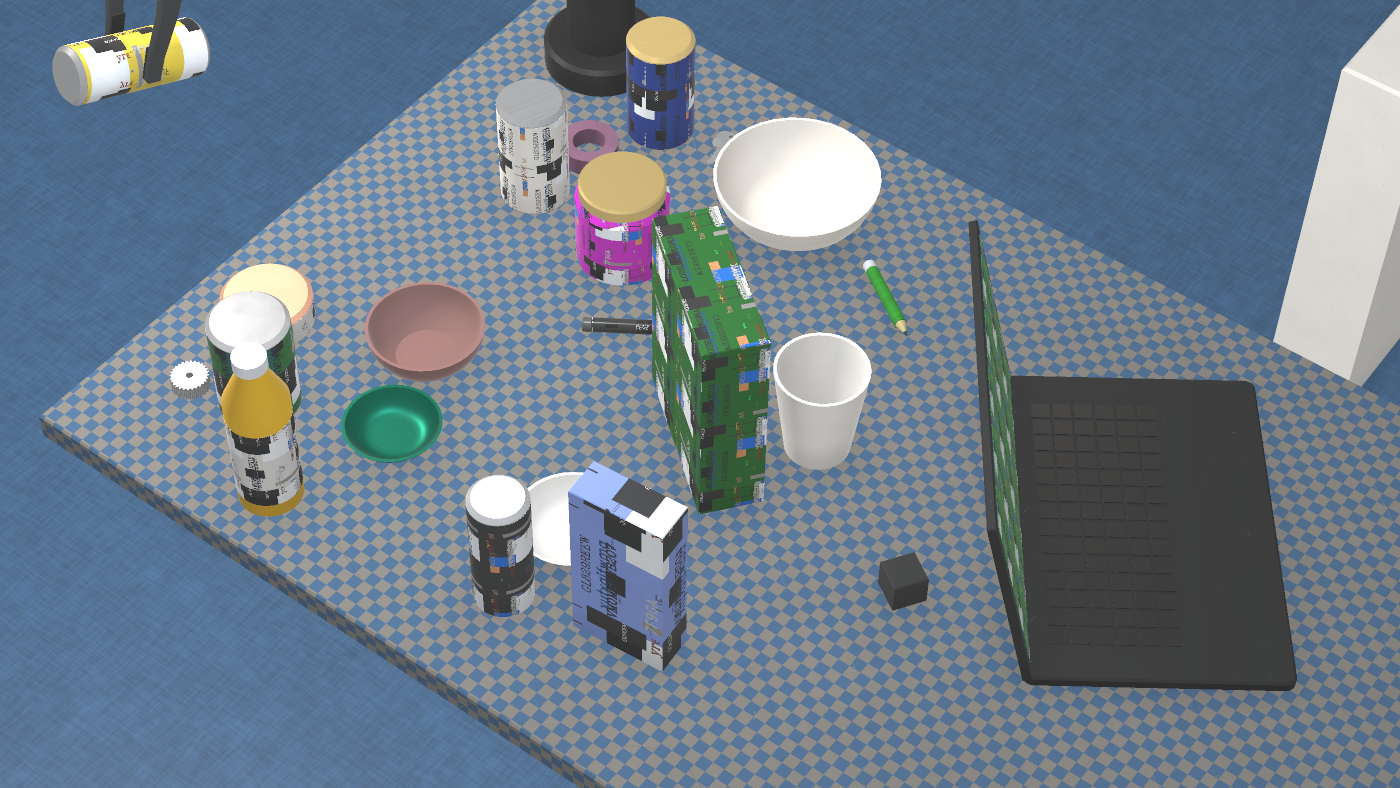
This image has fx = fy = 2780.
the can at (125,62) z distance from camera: 2.43 m
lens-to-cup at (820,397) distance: 2.48 m
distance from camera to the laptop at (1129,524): 2.41 m
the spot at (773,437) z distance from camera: 2.48 m
